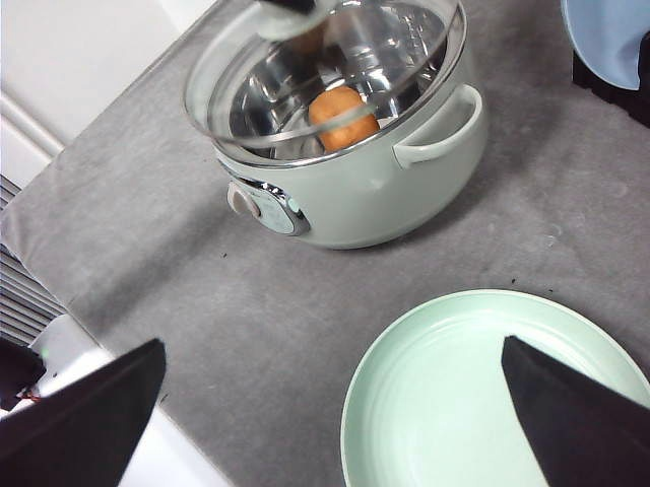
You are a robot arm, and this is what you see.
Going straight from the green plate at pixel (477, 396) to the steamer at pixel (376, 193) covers 16.6 cm.
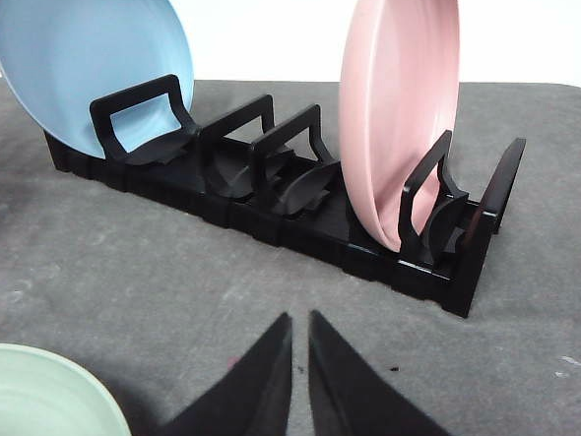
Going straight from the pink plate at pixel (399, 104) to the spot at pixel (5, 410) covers 30.9 cm.
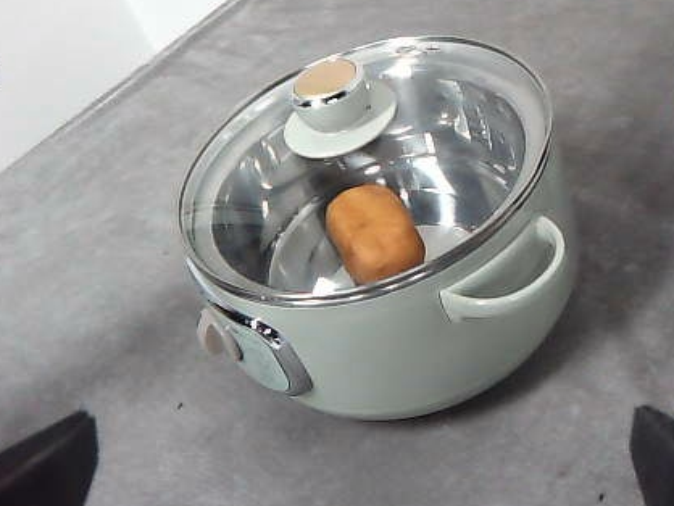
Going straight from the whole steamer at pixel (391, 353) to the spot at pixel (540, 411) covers 11.3 cm.
